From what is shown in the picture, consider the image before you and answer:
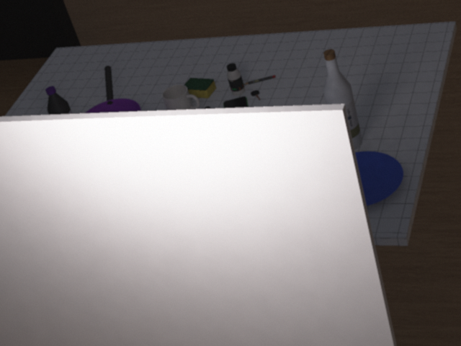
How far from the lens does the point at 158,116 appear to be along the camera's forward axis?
1.981 meters

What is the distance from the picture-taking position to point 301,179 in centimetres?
197.9

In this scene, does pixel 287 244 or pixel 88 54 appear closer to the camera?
pixel 287 244

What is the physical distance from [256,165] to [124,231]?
406 millimetres

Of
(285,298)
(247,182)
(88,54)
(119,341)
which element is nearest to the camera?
(247,182)

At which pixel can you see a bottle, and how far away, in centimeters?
[235, 80], 306.9 centimeters

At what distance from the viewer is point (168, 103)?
9.986 feet

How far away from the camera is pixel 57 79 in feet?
11.418

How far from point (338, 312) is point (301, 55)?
3.974ft

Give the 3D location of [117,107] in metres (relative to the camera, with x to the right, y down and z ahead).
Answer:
(-0.350, -0.202, 3.059)

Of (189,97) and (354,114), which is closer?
(354,114)

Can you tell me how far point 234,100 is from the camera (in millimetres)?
3069

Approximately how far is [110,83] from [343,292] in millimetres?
1260

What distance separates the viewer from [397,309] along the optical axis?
129.69 inches

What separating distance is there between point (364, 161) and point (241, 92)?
0.587 meters

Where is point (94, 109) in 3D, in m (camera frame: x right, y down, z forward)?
(-0.421, -0.197, 3.040)

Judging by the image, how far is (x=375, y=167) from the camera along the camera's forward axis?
2.639 m

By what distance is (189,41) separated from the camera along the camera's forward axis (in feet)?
11.361

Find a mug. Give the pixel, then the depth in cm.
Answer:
[178,98], 302.9 cm
